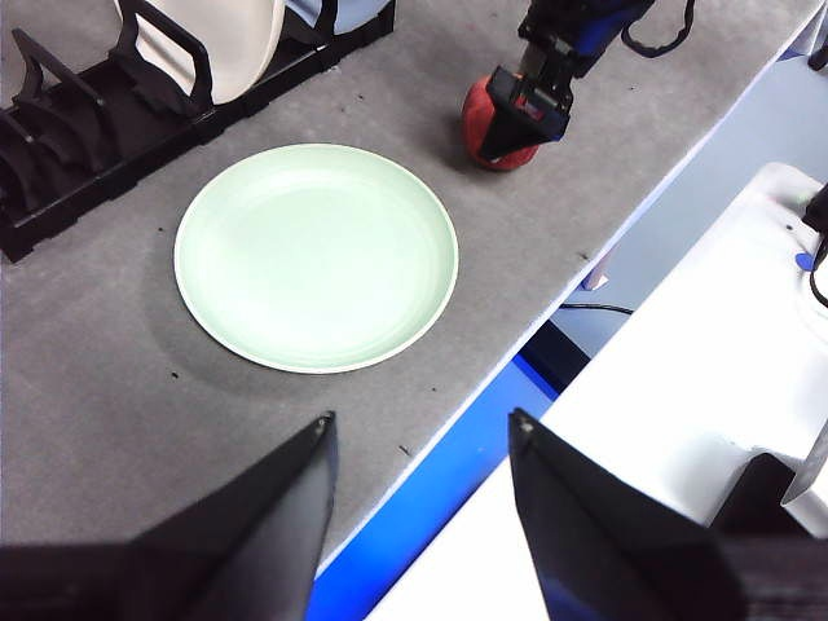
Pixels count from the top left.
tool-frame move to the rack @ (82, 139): 255 mm left, 38 mm up and 343 mm forward.
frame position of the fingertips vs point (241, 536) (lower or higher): Higher.
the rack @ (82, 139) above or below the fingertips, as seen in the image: Above.
